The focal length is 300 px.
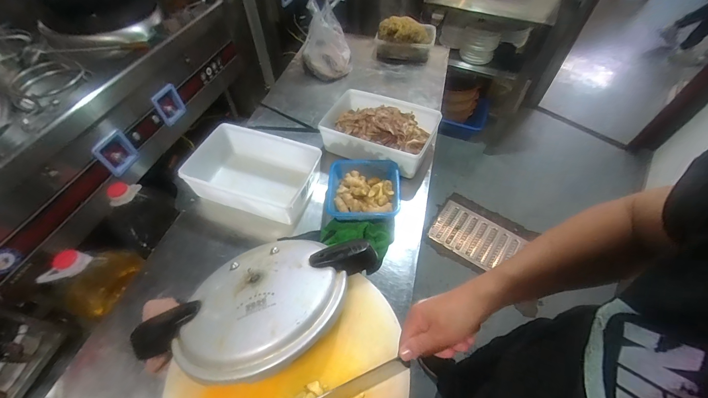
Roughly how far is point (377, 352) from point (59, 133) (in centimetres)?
140.9

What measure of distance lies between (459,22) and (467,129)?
934mm

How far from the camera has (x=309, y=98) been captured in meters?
1.073

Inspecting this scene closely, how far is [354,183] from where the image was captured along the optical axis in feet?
2.546

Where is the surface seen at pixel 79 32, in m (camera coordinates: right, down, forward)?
(-1.317, -0.799, 1.440)

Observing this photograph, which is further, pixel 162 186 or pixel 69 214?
pixel 162 186

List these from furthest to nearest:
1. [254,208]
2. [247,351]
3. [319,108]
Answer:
1. [319,108]
2. [254,208]
3. [247,351]

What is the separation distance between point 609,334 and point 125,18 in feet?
6.719

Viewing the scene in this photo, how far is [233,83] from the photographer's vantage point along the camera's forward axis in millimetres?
2070

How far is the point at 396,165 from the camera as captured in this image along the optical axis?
0.768 metres

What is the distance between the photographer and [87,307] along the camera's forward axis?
45.53 inches

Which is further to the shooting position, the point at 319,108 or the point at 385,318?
the point at 319,108

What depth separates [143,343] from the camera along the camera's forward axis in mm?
495

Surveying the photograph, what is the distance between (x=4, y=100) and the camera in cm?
105.7

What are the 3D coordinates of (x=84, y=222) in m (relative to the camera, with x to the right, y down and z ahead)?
(-1.049, 0.091, 1.165)

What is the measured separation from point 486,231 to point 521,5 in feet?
4.274

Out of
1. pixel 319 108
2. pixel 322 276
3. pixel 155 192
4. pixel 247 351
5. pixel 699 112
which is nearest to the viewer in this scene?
pixel 247 351

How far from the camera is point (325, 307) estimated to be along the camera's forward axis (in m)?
0.469

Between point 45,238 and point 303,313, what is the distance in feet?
3.904

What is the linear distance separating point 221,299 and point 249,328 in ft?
0.304

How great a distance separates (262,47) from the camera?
2.014m

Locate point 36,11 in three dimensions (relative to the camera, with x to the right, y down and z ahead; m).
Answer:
(-1.415, -0.837, 1.335)

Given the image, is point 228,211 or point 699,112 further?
point 699,112
